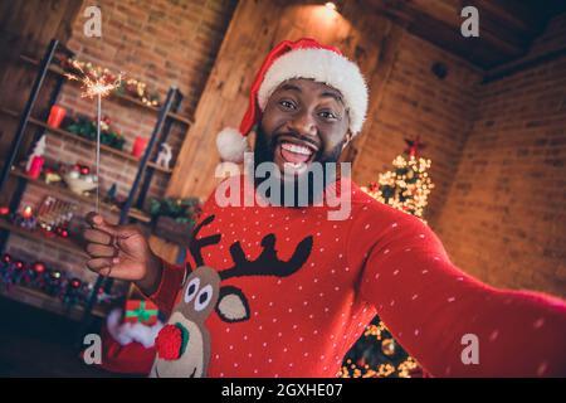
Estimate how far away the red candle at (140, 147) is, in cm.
366.8
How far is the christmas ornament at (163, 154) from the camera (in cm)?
370.3
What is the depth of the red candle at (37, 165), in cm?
342.4
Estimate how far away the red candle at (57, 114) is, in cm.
352.7
